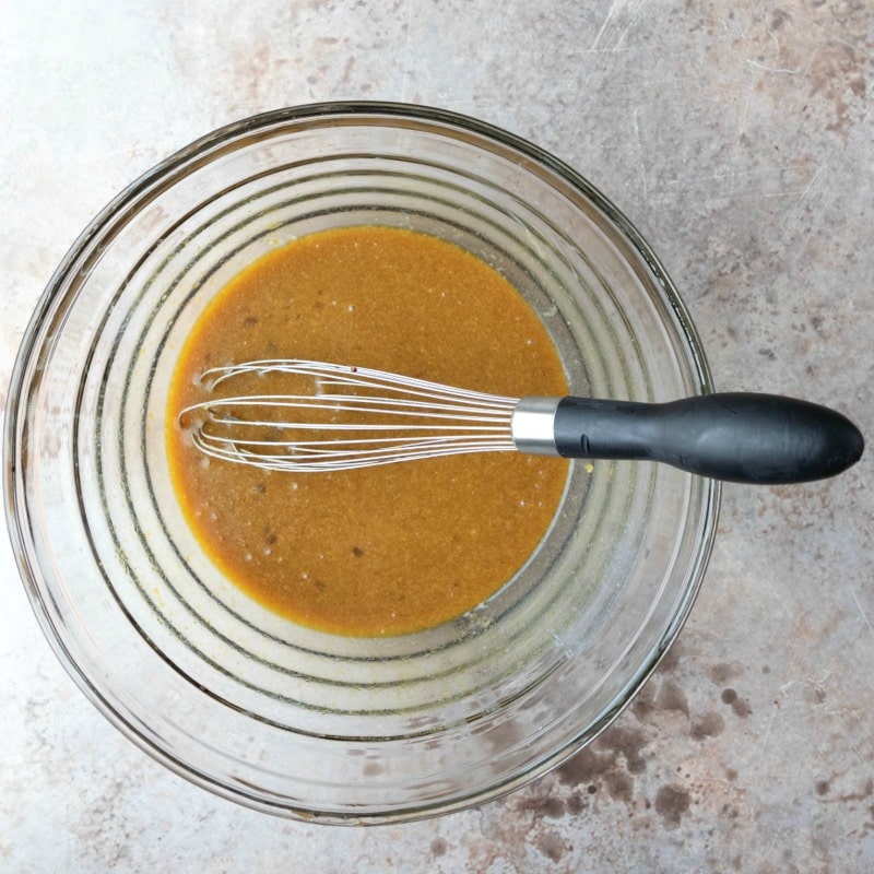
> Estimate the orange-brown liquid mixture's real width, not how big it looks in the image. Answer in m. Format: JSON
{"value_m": 0.160}
